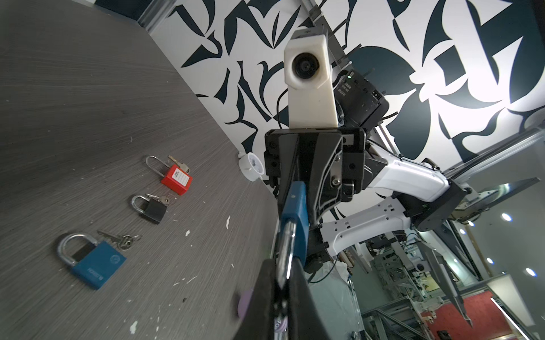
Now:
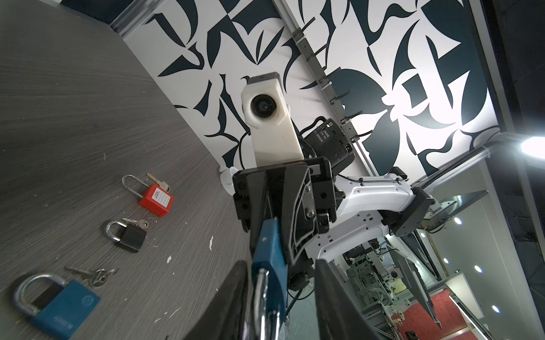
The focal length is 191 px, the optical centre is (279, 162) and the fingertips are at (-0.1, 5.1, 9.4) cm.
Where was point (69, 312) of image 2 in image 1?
[99, 267]
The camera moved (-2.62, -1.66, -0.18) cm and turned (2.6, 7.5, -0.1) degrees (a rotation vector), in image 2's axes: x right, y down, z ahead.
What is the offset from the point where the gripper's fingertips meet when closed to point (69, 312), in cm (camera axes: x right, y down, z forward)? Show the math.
In image 1: (99, 267)
Lens distortion: small
With the camera's turn undone = (99, 267) rotated by (-2.6, -7.5, 0.1) degrees = (38, 296)
Shift in x = 38 - 69 = -31 px
Pixels from centre = 38 - 279 = -241 px
Depth = (focal length * move right - pixels from centre * move ahead) / shift = (191 * (-2.62) - (-241) * (-0.18)) / (-31) = (-500.42 - 43.38) / (-31) = -543.8 / (-31) = 17.5 cm
Right of the camera ~ -19.3 cm
Down from the camera ~ 12.9 cm
From the fingertips = (right, down, depth) - fingertips = (-19.3, 12.9, 17.5) - (-0.1, 5.1, 9.4) = (-19.2, 7.8, 8.1) cm
Would the fingertips close on that exact spot? no
